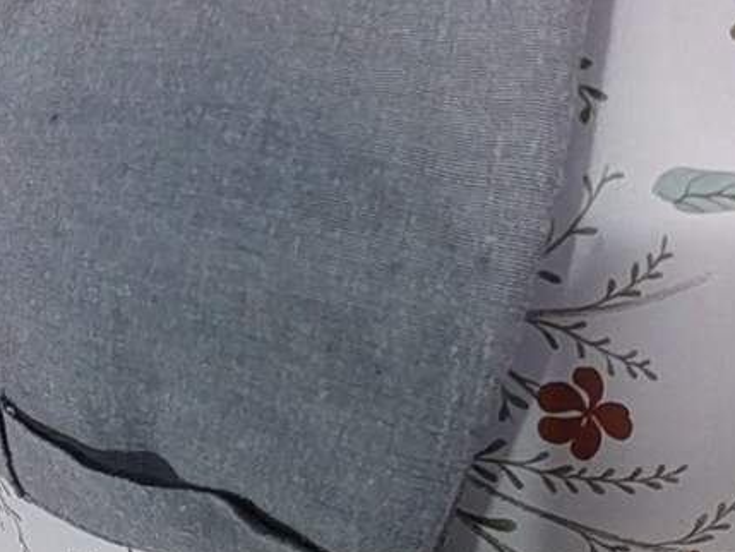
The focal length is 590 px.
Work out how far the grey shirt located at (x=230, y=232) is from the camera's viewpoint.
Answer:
About 7.8 centimetres from the camera.
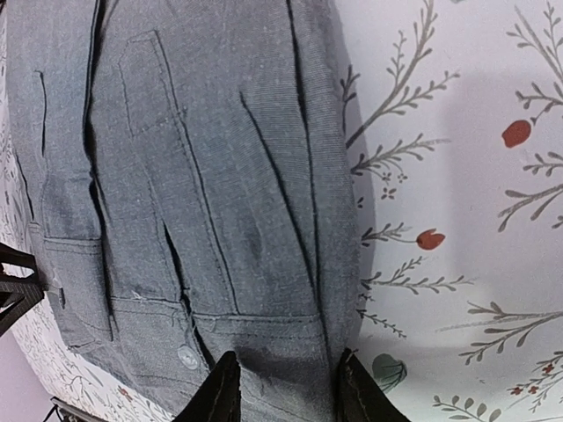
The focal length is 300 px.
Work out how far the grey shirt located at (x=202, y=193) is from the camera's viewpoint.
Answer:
About 8.8 centimetres from the camera.
